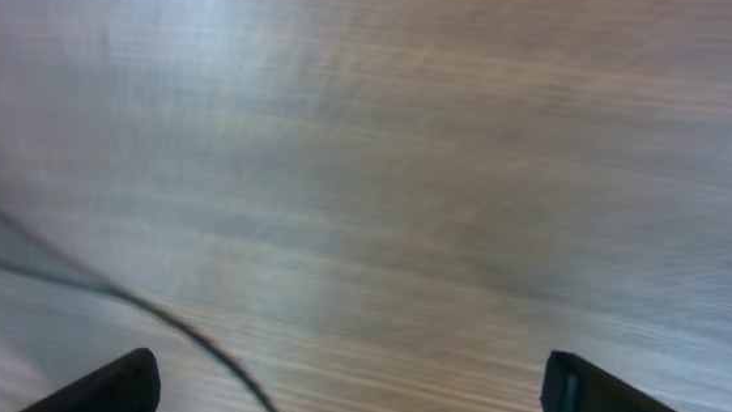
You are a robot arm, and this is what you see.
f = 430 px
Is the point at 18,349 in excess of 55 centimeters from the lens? no
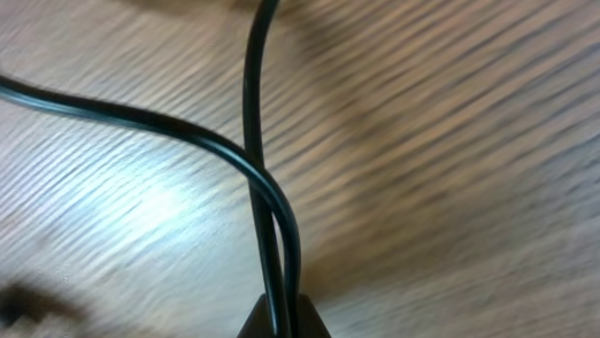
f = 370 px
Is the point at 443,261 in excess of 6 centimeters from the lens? yes
